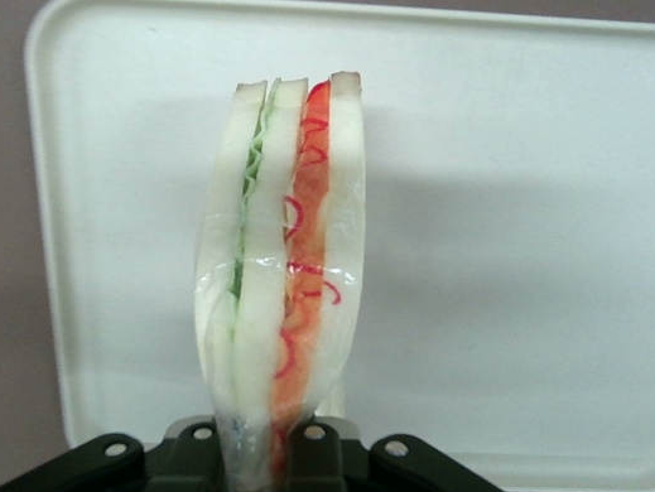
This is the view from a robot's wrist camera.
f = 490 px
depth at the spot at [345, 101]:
6.4 inches.
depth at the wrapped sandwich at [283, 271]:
5.0 inches.
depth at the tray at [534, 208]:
10.2 inches.
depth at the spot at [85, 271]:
10.2 inches.
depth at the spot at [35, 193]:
9.7 inches.
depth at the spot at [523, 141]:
9.8 inches.
